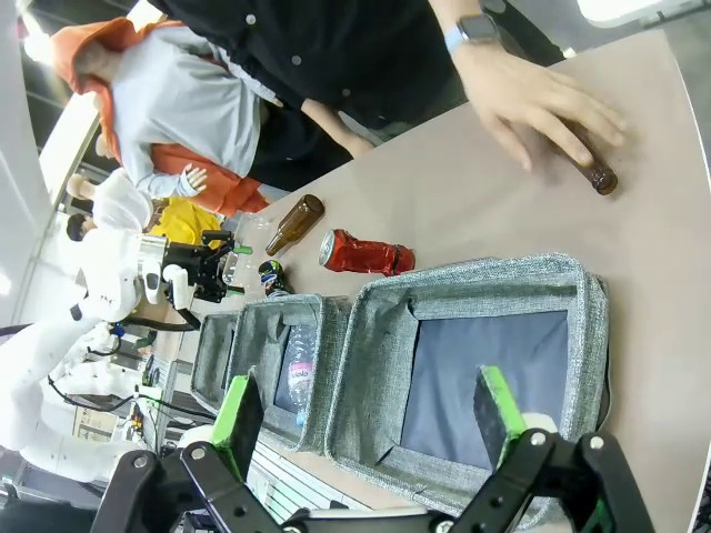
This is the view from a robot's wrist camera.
Relative to the camera, is the surface at column 339, row 328 farther off than the surface at column 256, row 476? Reply YES or NO.

NO

Seen from the camera, which is farther off, the surface at column 60, row 247 or the surface at column 386, row 315?

surface at column 60, row 247

How far away from the viewer does the red can sit? (Unit: inches) Just the number.

20.7

Locate any basket and estimate the distance from the camera (inches).

column 489, row 272, 14.1 inches

